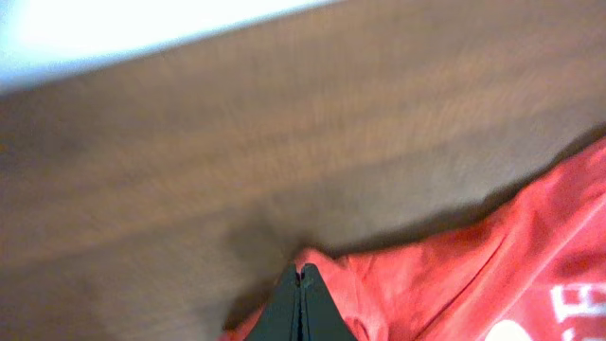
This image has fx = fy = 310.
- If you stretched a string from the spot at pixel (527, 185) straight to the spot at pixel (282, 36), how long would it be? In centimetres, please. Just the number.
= 23.5
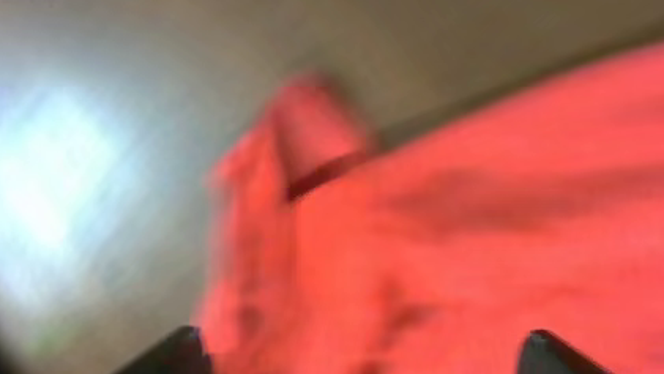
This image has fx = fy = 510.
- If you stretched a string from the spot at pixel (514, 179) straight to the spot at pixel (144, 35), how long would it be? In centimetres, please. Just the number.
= 23.0
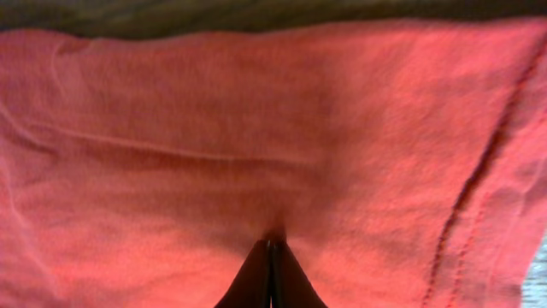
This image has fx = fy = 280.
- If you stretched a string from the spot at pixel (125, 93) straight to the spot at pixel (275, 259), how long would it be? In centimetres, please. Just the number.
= 7.2
